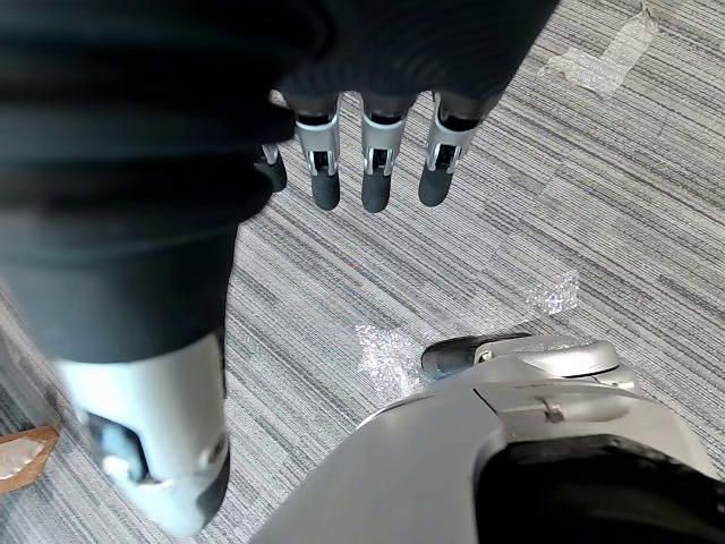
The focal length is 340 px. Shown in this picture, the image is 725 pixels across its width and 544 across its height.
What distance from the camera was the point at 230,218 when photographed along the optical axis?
0.206 ft

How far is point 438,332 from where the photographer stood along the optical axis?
60.2 cm

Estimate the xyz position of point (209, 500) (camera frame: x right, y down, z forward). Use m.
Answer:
(-0.042, 0.063, 0.099)

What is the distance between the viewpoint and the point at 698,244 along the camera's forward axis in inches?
20.47

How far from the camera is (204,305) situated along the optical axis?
0.226ft

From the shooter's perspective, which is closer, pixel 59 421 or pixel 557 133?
pixel 557 133

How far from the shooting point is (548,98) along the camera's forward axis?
59.5 centimetres

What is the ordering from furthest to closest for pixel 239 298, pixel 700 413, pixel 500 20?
pixel 239 298
pixel 700 413
pixel 500 20

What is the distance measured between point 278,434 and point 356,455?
1.949 ft

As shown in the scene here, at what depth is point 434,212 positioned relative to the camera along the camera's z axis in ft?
2.047

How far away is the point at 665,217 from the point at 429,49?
67.4 centimetres

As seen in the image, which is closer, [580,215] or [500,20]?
[500,20]

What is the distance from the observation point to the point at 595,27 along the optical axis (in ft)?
1.923

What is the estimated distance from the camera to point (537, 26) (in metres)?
0.065

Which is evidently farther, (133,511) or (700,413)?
(133,511)

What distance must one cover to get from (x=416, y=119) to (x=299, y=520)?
67.9 cm

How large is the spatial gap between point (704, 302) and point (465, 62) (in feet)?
2.223

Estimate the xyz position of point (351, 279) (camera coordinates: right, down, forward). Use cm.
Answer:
(-0.3, -1.2, 65.3)

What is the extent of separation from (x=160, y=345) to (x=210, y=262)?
1.9 centimetres

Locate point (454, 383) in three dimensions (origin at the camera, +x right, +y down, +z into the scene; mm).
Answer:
(51, 49, 172)

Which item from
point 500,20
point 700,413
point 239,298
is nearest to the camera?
point 500,20

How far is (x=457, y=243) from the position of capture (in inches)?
23.99

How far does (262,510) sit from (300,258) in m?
0.491
